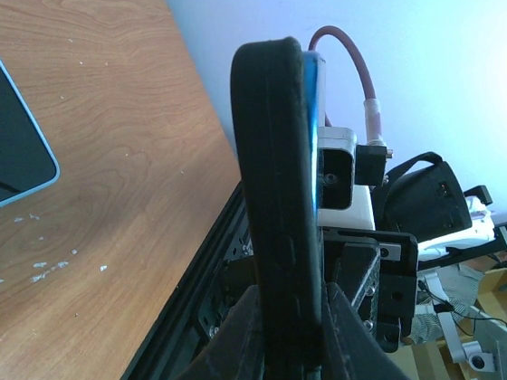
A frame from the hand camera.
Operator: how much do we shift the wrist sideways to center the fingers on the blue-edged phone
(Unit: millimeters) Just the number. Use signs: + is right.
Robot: -190
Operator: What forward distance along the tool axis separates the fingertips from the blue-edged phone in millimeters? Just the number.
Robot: 160
